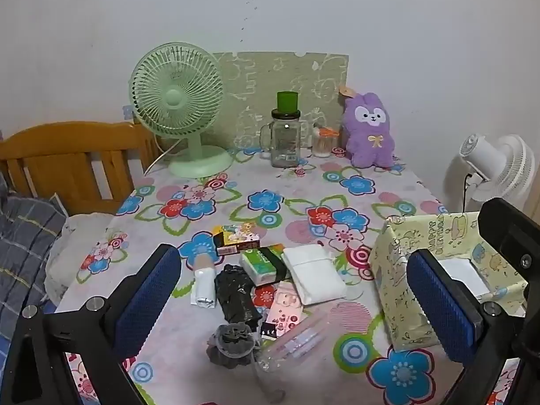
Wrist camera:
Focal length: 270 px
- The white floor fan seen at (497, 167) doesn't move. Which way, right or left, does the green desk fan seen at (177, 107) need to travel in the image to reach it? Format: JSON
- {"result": "right"}
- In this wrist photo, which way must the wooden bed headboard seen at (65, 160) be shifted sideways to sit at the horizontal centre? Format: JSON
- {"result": "right"}
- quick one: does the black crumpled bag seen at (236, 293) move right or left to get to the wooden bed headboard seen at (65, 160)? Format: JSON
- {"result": "left"}
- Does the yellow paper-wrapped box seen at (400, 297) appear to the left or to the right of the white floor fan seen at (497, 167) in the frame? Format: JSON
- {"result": "left"}
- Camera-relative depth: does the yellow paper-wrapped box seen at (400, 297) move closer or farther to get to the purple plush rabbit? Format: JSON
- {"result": "farther"}
